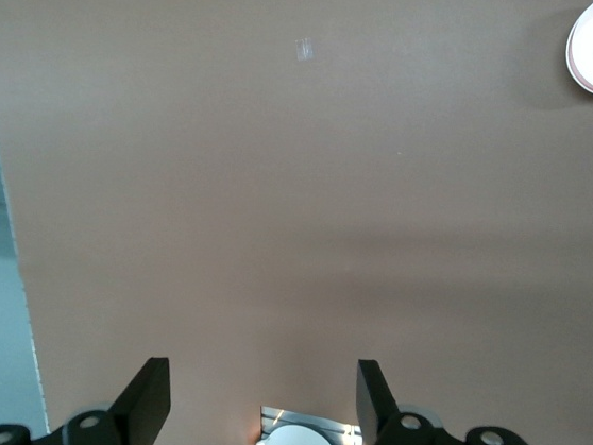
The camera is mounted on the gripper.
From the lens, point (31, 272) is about 904mm away.
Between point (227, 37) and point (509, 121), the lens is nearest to point (509, 121).
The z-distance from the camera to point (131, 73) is 712mm.
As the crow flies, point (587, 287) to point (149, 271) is 724mm.
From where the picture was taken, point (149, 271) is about 799mm away.
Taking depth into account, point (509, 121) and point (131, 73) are 611mm apart.
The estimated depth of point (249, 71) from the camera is 647mm.
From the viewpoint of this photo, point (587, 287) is 569mm away.
